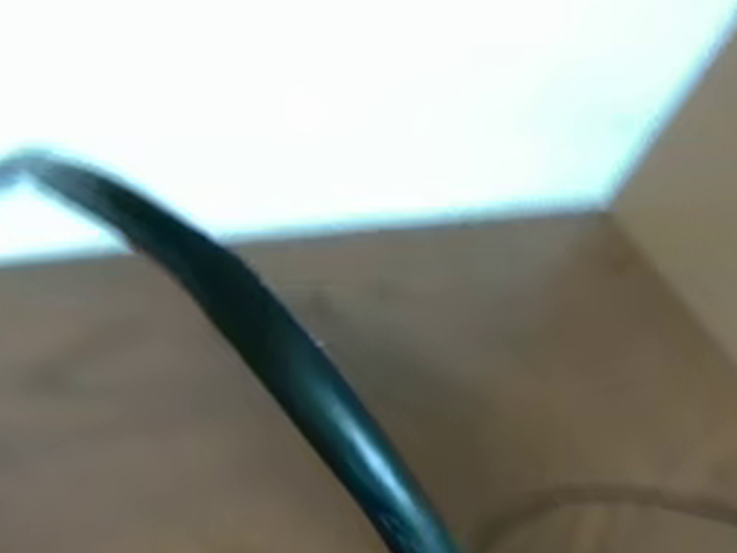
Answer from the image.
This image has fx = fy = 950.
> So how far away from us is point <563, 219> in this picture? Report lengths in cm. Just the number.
103.8
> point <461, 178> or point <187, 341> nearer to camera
point <187, 341>
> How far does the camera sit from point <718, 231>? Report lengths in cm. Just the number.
96.8
